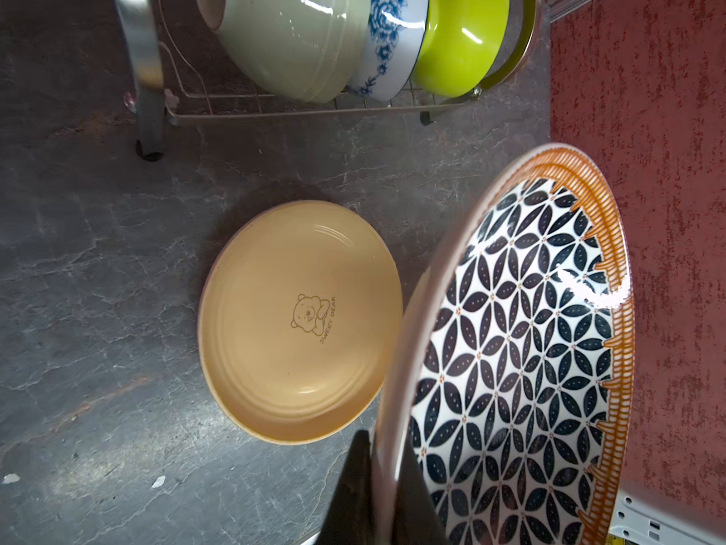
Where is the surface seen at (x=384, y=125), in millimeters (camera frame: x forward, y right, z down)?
(364, 26, -164)

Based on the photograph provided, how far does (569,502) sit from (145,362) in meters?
0.294

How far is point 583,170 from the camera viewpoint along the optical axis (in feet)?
0.417

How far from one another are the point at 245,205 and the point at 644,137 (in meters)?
0.715

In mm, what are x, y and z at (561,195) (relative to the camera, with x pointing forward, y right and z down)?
(135, 91, -33)

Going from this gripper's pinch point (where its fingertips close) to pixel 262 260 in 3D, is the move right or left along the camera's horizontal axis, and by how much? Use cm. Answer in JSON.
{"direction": "left", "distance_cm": 8.9}

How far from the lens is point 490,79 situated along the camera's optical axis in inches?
12.33

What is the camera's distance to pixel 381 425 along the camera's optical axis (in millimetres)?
68

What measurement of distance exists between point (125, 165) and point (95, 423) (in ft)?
0.556

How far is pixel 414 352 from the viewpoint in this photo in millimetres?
67

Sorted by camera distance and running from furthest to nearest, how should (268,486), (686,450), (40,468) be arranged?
(686,450), (268,486), (40,468)

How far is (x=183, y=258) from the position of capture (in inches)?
9.85

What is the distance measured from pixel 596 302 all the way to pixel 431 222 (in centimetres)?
25.8

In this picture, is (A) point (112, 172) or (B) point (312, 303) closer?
(A) point (112, 172)

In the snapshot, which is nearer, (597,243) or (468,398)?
(468,398)

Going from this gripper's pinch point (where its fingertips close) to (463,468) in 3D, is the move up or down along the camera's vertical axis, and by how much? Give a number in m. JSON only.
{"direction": "down", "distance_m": 0.031}

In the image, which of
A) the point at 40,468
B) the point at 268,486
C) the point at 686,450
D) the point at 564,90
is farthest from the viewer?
the point at 564,90

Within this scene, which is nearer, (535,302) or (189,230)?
(535,302)

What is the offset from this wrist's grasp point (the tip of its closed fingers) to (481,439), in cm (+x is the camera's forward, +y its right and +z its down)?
(4.9, 5.2, 2.4)

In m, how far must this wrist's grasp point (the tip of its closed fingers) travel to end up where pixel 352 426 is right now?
0.280

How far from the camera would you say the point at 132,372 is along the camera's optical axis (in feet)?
0.771

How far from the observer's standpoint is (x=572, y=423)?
179 millimetres

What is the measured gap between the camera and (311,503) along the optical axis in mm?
324

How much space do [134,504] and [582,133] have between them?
0.868 meters

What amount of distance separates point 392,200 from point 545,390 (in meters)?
0.256

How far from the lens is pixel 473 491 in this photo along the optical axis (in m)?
0.139

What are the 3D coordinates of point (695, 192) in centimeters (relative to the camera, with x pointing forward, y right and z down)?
(49.9, 58.2, -13.1)
